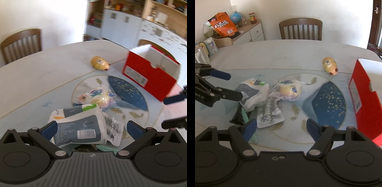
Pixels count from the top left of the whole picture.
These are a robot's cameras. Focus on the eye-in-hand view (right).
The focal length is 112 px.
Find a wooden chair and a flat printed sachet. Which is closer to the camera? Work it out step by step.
Wooden chair: pixel (301, 21), depth: about 96.2 cm
Flat printed sachet: pixel (270, 113), depth: about 28.4 cm
Compare the depths: 28.4 < 96.2
Answer: flat printed sachet
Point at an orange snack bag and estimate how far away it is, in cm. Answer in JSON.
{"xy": [223, 25], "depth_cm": 63.8}
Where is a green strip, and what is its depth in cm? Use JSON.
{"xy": [245, 115], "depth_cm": 26.4}
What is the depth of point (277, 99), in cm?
30.0
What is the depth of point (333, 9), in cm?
81.9
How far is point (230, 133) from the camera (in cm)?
7.8
